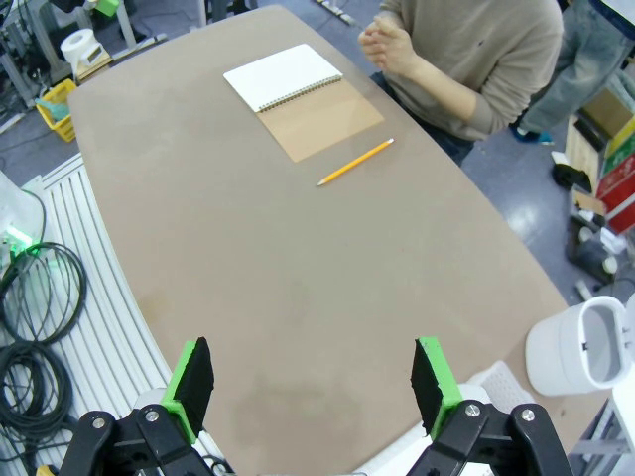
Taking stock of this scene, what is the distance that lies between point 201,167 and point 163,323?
0.273m

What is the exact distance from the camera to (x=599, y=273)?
5.082 ft

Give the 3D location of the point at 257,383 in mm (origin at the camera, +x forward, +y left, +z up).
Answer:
(463, 82, -186)

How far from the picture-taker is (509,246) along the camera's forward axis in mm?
577

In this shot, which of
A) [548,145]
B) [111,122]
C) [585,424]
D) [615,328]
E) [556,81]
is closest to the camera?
[615,328]

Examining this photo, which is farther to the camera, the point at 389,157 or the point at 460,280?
the point at 389,157

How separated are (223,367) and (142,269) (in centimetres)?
19.8

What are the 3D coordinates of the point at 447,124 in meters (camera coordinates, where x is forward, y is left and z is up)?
(0.827, -0.325, 0.305)

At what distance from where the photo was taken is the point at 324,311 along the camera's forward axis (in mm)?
511

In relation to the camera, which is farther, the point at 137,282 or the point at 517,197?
the point at 517,197

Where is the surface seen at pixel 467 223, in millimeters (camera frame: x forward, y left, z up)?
(587, -259, 40)

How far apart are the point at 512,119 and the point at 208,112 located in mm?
649

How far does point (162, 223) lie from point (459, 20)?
68.3 cm

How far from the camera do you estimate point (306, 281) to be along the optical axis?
52.7cm

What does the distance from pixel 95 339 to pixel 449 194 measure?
71.9 centimetres

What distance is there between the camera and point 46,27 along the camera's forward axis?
1.614m

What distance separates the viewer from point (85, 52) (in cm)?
138.7

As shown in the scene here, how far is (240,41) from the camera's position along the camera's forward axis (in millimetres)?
743

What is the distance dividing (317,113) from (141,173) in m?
0.346

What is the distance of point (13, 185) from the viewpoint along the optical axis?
577 millimetres

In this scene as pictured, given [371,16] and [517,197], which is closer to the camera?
[517,197]

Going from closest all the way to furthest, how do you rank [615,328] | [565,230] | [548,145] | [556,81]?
[615,328], [556,81], [565,230], [548,145]

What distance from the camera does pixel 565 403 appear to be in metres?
0.467
